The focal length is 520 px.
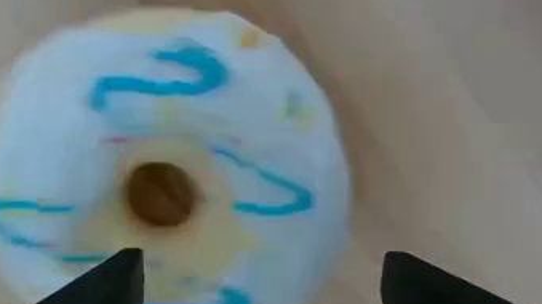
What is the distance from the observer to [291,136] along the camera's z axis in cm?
10.3

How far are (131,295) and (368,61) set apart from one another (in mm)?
77

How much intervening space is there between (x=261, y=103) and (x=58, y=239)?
0.166 feet

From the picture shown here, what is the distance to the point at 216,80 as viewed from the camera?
0.324ft

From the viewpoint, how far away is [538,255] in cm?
14.5

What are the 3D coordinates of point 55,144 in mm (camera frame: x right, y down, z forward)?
(-43, -1, 100)

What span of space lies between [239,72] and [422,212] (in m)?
0.068

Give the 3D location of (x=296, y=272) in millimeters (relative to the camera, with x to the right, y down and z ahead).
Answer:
(5, 26, 110)

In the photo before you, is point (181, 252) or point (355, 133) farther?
point (355, 133)

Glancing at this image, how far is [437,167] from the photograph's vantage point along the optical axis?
0.137 metres

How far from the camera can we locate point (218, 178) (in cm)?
10.4

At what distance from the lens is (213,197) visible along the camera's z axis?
0.349 ft

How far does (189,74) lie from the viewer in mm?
98

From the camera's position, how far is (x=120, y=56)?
98 mm

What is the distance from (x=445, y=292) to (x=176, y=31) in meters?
0.066

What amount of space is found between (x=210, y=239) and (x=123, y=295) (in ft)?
0.085

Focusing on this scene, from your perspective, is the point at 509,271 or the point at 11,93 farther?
the point at 509,271

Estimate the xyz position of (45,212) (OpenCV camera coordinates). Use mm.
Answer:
(-47, 12, 102)

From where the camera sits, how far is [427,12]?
0.126 metres

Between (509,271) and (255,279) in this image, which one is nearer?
(255,279)

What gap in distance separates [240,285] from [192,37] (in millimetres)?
52
